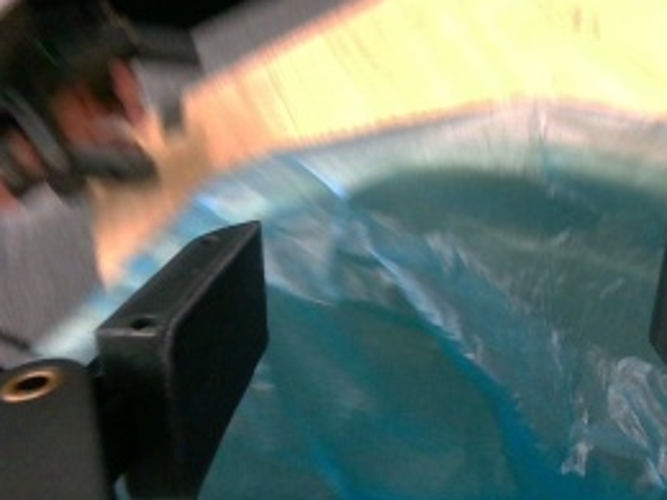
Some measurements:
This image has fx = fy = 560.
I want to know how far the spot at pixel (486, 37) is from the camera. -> about 0.407 m
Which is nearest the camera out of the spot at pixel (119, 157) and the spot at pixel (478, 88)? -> the spot at pixel (119, 157)
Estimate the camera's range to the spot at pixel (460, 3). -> about 0.433 m
